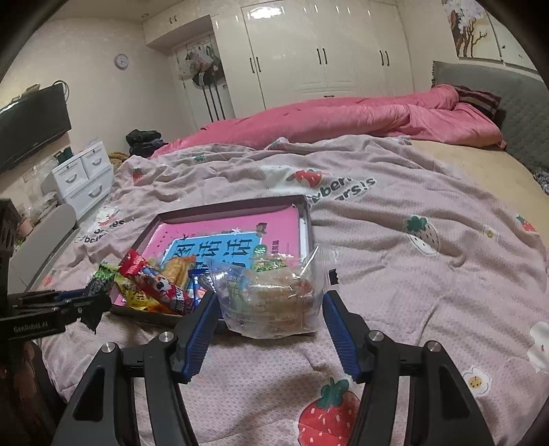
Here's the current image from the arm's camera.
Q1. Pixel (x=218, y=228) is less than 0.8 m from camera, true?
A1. yes

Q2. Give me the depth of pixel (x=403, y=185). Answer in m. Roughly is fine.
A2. ~0.33 m

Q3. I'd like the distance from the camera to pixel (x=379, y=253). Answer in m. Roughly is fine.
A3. ~0.25 m

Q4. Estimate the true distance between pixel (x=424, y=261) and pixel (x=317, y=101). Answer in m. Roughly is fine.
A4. ~1.38 m

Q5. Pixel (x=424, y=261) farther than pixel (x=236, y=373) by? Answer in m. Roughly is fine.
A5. ~0.04 m

